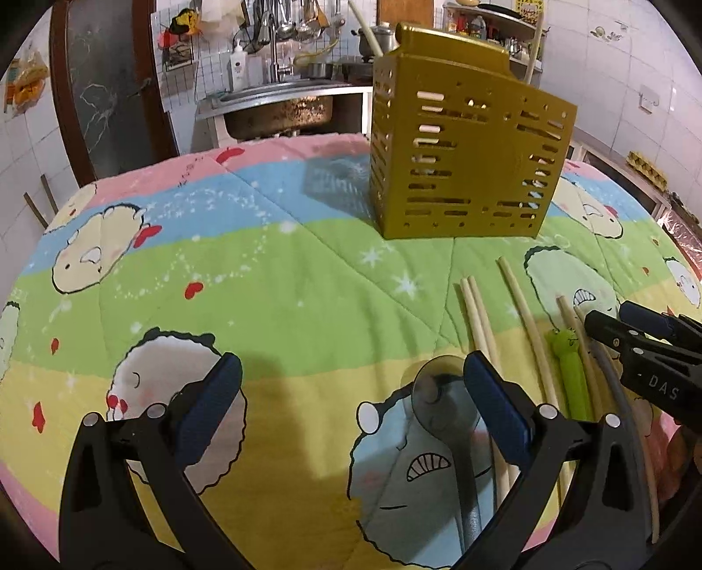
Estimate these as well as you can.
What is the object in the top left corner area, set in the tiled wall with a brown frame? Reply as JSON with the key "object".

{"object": "door"}

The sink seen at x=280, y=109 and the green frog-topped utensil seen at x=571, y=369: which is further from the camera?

The sink is further away.

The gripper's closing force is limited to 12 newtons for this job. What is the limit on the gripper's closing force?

The closing force is limited to 12 newtons.

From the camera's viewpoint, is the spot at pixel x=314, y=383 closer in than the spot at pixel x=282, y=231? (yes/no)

Yes

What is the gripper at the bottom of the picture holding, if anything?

Nothing, it's open.

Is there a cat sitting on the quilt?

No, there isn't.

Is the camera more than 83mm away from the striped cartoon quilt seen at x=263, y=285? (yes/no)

Yes

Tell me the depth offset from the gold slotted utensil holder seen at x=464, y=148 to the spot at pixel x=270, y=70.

Around 859mm deeper.

